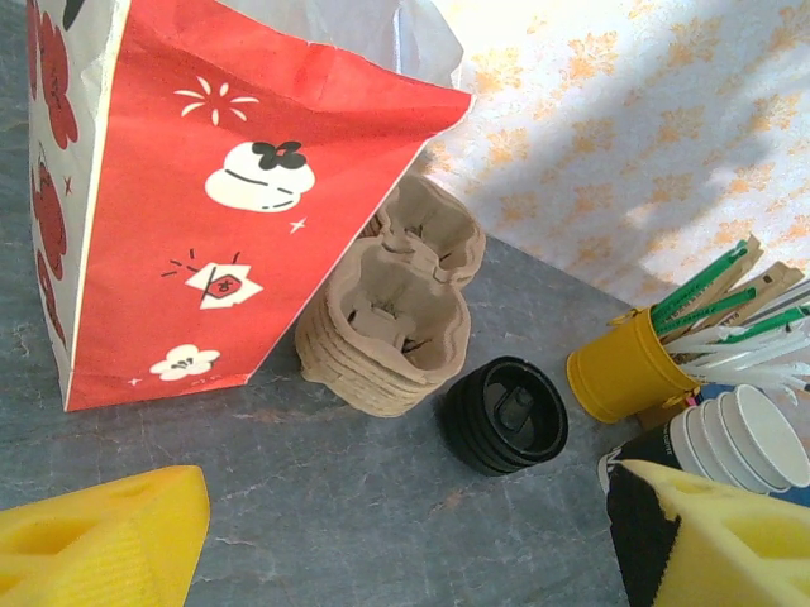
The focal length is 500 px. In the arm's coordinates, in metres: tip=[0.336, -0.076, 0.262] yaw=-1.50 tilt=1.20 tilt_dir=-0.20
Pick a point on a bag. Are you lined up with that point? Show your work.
Bag: pixel (215, 151)
Spot straight below the gripper: below the image
Error right in the image ~ -0.050 m
Error up in the image ~ 0.111 m
Image right, in the arm's axes = (cos(yaw), sin(yaw)) = (cos(-1.50), sin(-1.50)) = (0.071, -0.997)
Image up, in the arm's axes = (-sin(yaw), cos(yaw)) = (0.997, 0.071)
Move = error right * image right + error up * image up = -0.050 * (0.071, -0.997) + 0.111 * (0.997, 0.071) = (0.107, 0.058) m
New position = tip + move = (0.336, -0.076) + (0.107, 0.058) = (0.443, -0.018) m
Distance to move = sqrt(0.107**2 + 0.058**2) = 0.122 m
Lined up (within 0.02 m)? 0.122 >= 0.02, so no
